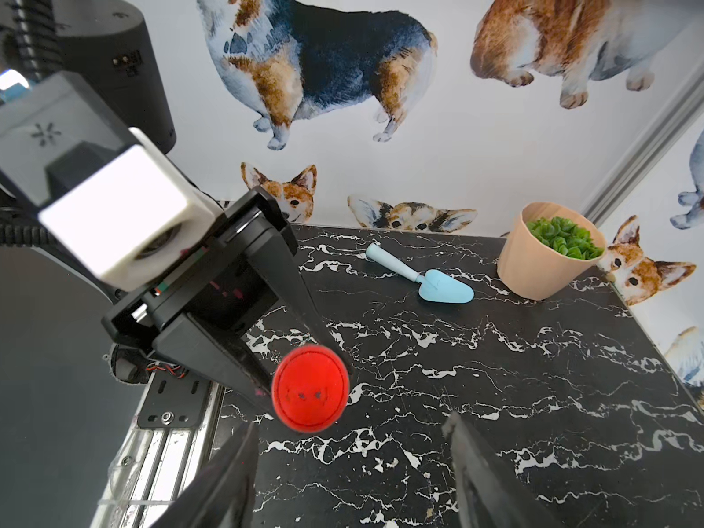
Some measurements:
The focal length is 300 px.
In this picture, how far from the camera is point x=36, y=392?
36.5 cm.
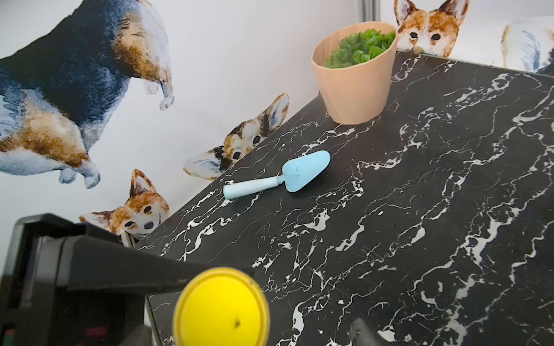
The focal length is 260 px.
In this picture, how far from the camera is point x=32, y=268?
9.1 cm.
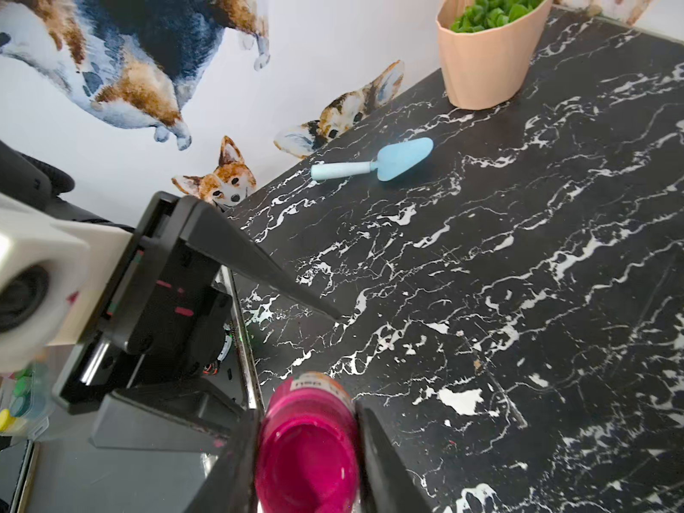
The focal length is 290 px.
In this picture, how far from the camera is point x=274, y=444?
7.4 cm.
